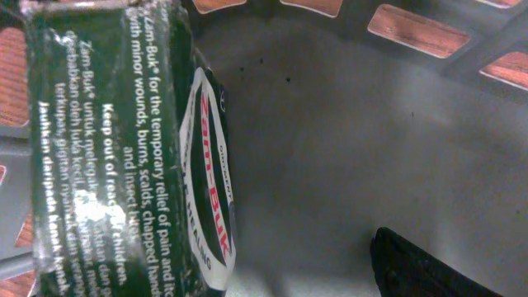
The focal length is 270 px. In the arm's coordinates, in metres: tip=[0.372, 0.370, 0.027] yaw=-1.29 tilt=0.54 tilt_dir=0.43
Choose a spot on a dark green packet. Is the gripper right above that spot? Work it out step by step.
Dark green packet: pixel (124, 244)
Spot straight below the gripper: (264, 241)
Offset right in the image: about -0.018 m
Offset up in the image: about 0.014 m
Image right, in the arm's axes = (cos(yaw), sin(yaw)) = (cos(-1.29), sin(-1.29)) = (0.277, -0.961)
Image up, in the arm's axes = (-sin(yaw), cos(yaw)) = (0.961, 0.277)
Move = offset right * image right + offset up * image up = -0.018 * (0.277, -0.961) + 0.014 * (0.961, 0.277) = (0.008, 0.021) m
Goal = tip + move = (0.372, 0.370) + (0.008, 0.021) = (0.380, 0.391) m
Distance to move = sqrt(0.008^2 + 0.021^2) = 0.022 m
Lined up (within 0.02 m)? 0.022 >= 0.02, so no
